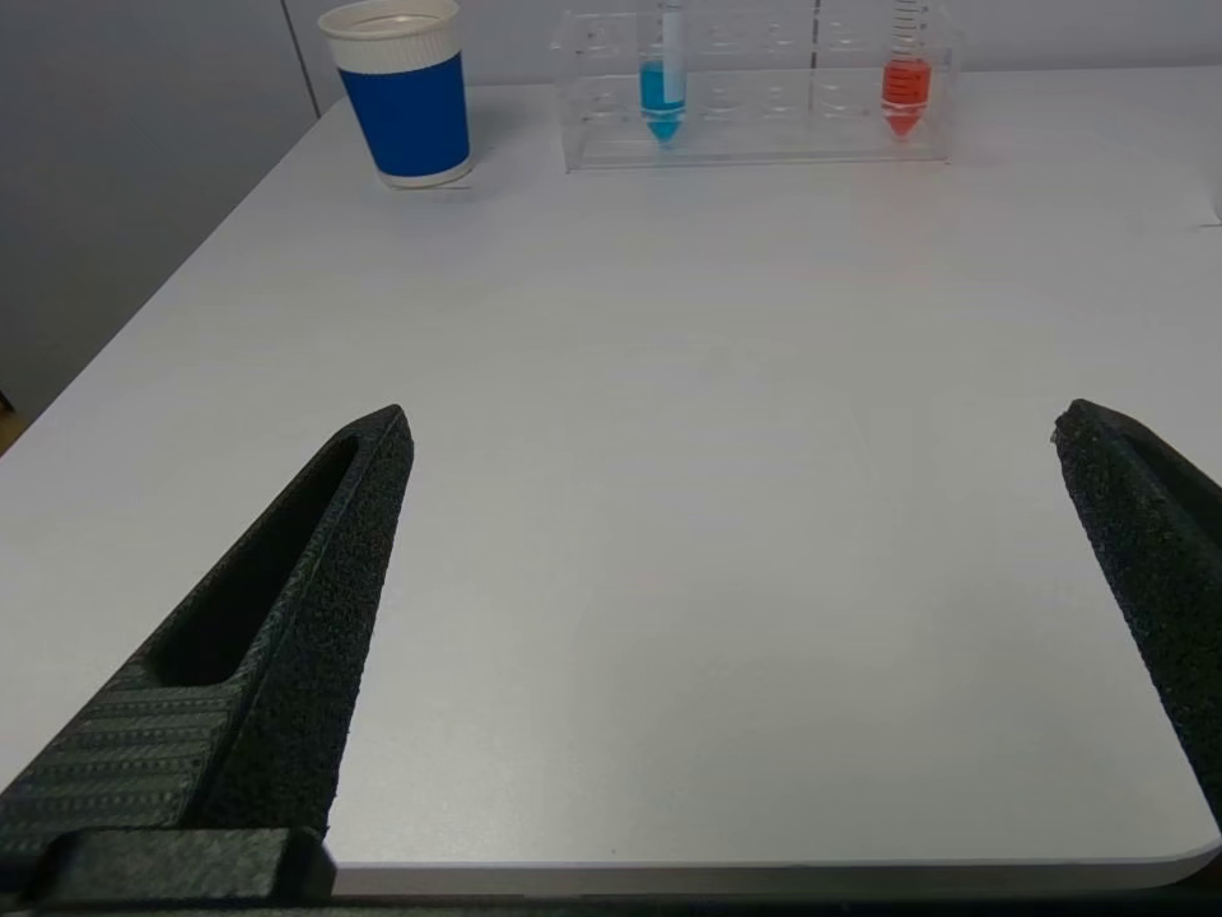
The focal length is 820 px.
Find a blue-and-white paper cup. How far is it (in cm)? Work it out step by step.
Location: (396, 42)
Endpoints: (349, 97), (463, 88)
Apparent size = sqrt((463 - 349)**2 + (97 - 88)**2) = 114 px
Physical size ~ 6.4 cm
Depth = focal length * physical size / apparent size = 820 * 6.4 / 114 = 46.0 cm
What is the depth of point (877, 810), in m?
0.21
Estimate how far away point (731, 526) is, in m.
0.29
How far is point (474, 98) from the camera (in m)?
0.62
